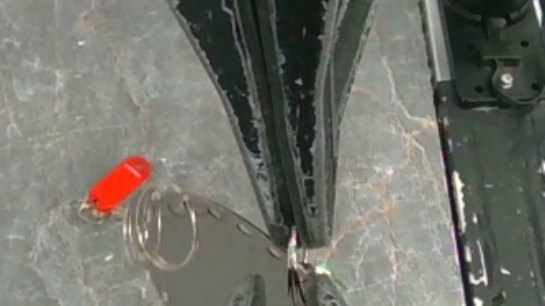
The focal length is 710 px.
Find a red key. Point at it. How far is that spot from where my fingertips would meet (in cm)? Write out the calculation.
Where the fingertips would meet: pixel (283, 290), depth ~ 14.9 cm
Red key: pixel (130, 174), depth ~ 48.6 cm
Forward = object depth - fingertip depth = 48.6 - 14.9 = 33.7 cm
Right of the fingertips ~ -11.0 cm
Down from the fingertips ~ -3.7 cm
Straight-line distance = sqrt(forward**2 + right**2 + down**2) = sqrt(33.7**2 + (-11.0)**2 + (-3.7)**2) = 35.6 cm
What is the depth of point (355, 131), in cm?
49.9
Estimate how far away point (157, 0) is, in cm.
57.1
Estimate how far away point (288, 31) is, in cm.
12.0
